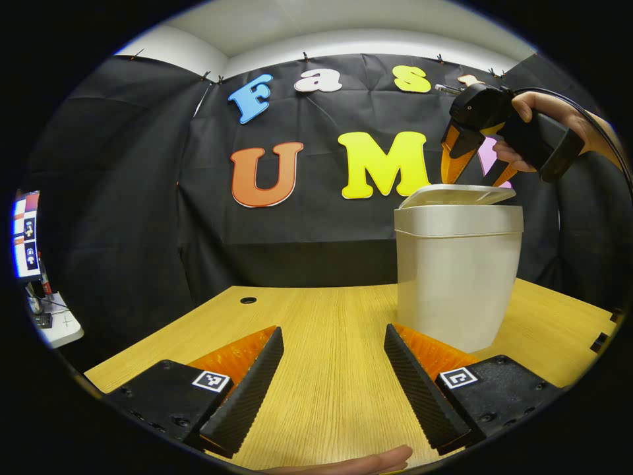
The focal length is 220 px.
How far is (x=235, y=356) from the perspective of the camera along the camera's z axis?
9.7 centimetres

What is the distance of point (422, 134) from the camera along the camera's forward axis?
0.648 m

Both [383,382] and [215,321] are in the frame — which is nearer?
[383,382]

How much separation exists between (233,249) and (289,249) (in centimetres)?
21.7

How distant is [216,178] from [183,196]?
0.557 feet

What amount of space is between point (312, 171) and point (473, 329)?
2.307 ft

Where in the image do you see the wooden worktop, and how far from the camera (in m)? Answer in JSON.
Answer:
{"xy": [324, 316], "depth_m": 0.466}

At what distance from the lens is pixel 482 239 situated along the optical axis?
20.7 cm

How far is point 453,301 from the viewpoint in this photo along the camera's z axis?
9.04 inches

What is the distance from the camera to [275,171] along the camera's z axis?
73.5cm

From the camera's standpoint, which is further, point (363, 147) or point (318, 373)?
point (363, 147)

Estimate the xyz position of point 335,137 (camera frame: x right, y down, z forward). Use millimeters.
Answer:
(62, -420, 699)

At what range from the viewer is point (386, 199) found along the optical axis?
2.209ft

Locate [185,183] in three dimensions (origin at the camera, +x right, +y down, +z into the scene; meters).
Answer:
(-0.545, -0.256, 0.726)

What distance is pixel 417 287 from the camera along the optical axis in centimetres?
25.4

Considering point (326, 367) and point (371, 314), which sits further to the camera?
point (371, 314)

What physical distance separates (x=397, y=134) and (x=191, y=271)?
1.022 m

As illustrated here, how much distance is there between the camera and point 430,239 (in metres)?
0.231

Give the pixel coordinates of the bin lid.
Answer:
[457,195]
